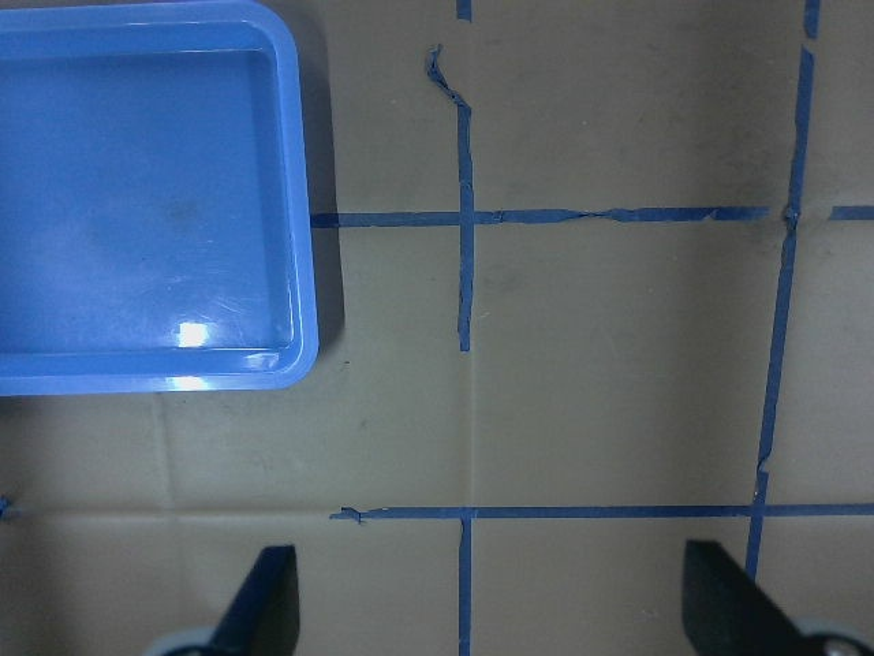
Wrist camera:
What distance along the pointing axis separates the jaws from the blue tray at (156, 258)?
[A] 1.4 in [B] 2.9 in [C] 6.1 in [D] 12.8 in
[D]
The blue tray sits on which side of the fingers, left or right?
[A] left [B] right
[A]
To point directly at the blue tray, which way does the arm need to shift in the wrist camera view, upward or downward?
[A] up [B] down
[A]
